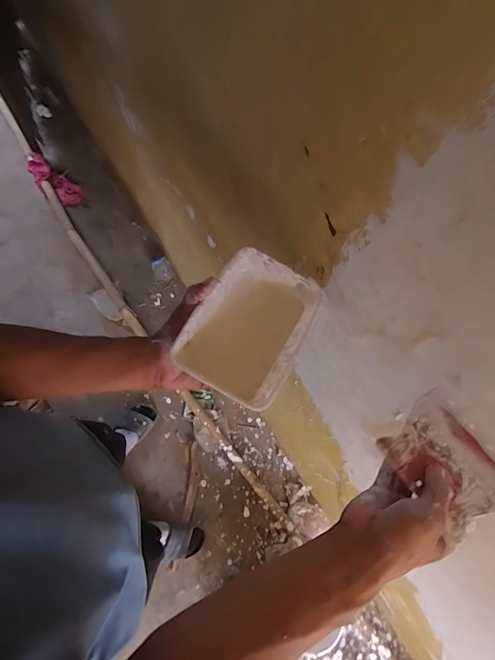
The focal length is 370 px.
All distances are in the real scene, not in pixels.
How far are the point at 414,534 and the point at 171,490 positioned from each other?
43.74 inches

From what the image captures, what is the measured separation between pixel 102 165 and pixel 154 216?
1.337ft

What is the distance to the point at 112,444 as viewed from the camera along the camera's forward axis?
0.710 metres

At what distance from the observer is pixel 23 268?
1438 mm

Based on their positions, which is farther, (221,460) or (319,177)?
(221,460)

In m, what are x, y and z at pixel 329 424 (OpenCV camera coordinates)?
(0.172, 0.199, 0.784)

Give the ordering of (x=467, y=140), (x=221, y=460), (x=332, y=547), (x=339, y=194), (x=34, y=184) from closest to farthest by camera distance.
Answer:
(x=467, y=140)
(x=332, y=547)
(x=339, y=194)
(x=221, y=460)
(x=34, y=184)

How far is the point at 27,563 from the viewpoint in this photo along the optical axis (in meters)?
0.270

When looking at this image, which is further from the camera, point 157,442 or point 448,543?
point 157,442

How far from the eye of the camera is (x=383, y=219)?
37.4 centimetres

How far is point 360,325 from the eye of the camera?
50.2cm

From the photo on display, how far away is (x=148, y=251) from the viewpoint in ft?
5.003

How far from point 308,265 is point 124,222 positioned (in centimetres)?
127.6

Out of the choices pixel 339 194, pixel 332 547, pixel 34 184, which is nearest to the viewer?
pixel 332 547

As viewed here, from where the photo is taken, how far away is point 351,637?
114.2 centimetres

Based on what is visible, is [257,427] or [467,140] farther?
[257,427]

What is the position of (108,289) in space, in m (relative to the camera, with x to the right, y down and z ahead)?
(-0.521, -0.153, 1.396)

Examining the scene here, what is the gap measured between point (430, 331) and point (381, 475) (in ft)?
0.516

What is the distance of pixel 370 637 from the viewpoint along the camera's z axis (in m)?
1.141

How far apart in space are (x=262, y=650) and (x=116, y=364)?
295mm

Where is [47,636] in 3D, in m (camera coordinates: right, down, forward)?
(-0.141, 0.215, 0.262)

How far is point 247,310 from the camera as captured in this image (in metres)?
0.487

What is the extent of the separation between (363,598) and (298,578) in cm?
5.4
